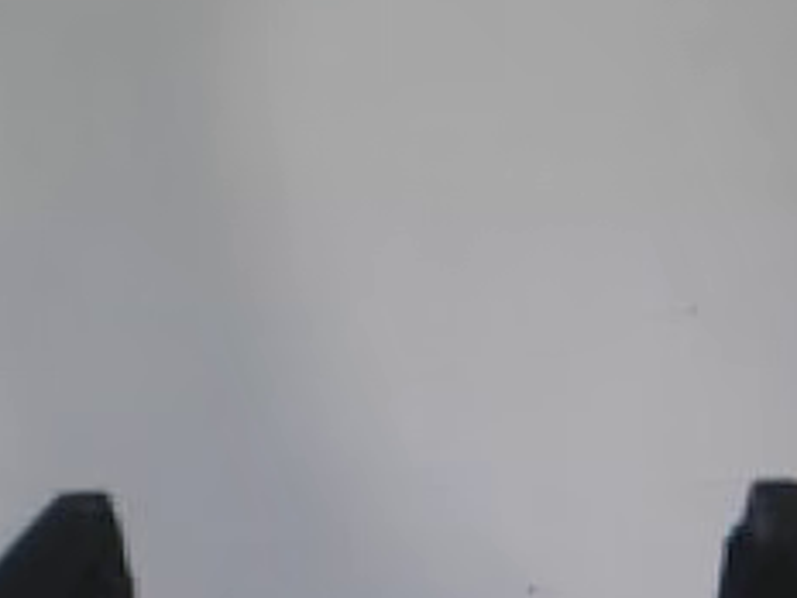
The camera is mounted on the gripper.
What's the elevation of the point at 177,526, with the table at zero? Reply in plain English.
The point at 177,526 is 0mm above the table.

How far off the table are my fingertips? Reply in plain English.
The fingertips are 144mm off the table.

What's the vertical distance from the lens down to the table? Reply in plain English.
The camera is 258mm above the table.

